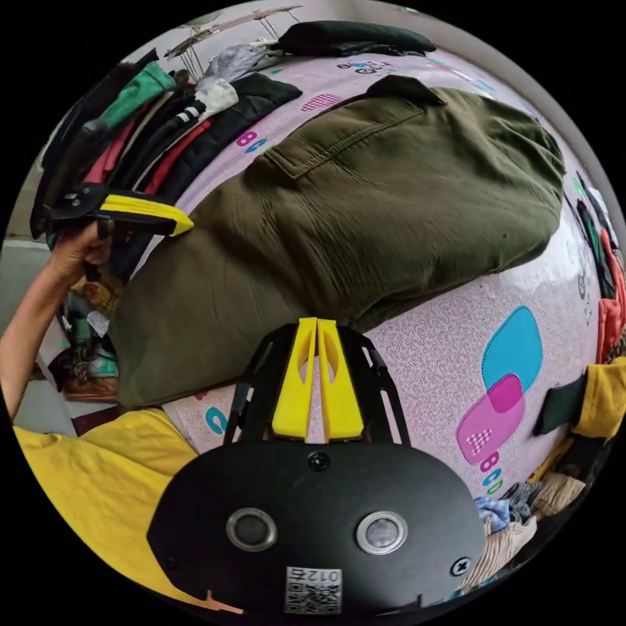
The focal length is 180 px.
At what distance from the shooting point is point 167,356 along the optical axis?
0.229 m

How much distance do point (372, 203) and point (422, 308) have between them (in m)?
0.140

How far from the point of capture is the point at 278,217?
18.6 cm

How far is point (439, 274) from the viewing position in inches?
6.39

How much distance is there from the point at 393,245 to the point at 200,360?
0.904 ft

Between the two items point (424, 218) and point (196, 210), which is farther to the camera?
point (196, 210)

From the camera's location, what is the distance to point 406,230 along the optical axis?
158mm

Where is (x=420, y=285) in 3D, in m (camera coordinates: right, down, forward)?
(0.111, -0.034, 0.170)

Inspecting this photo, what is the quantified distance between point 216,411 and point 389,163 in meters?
0.462

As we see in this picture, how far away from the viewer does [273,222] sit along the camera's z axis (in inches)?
7.40

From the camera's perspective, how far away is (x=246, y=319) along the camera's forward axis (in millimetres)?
201

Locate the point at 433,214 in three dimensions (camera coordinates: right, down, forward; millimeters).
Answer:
(126, -110, 149)

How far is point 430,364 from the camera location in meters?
0.205

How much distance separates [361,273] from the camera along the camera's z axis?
17.5cm

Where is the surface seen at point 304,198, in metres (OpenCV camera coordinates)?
(-0.011, -0.138, 0.184)

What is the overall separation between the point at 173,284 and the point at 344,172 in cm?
27.7

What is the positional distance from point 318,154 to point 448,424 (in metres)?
0.406

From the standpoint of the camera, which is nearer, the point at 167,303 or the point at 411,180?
the point at 411,180

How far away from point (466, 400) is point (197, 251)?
16.96 inches

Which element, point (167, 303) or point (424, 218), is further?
point (167, 303)

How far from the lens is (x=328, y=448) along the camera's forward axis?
4.7 cm
